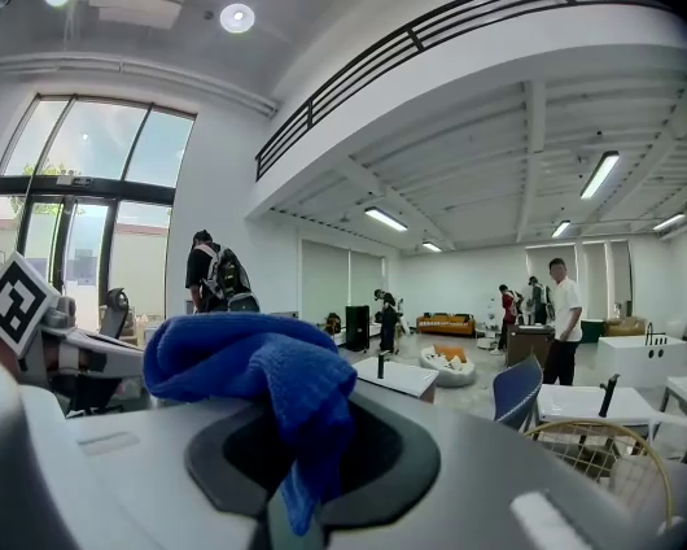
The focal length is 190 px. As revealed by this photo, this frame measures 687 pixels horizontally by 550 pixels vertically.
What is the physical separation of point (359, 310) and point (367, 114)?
3764 millimetres

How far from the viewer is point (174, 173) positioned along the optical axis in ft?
7.727

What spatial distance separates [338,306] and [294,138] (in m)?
3.803

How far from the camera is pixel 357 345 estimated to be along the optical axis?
4.393 metres

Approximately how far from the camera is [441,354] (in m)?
2.904

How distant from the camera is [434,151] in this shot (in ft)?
6.278

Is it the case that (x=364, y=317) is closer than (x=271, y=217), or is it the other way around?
(x=271, y=217)

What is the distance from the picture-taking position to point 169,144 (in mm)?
2238

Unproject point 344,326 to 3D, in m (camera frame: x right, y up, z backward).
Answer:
(0.031, -1.345, -5.042)

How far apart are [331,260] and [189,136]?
388.2 centimetres

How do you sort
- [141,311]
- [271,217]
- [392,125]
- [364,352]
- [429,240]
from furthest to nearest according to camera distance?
[429,240], [364,352], [271,217], [141,311], [392,125]

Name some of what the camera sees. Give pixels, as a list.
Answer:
- bunched blue terry cloth (253, 353)

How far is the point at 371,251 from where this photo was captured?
5702 millimetres

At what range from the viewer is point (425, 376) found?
1233 mm

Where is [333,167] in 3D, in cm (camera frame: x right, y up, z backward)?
(-8.6, 116.2, -199.6)

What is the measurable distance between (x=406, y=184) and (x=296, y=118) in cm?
189.3

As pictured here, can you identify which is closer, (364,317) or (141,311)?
(141,311)

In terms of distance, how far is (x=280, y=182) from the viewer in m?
2.189
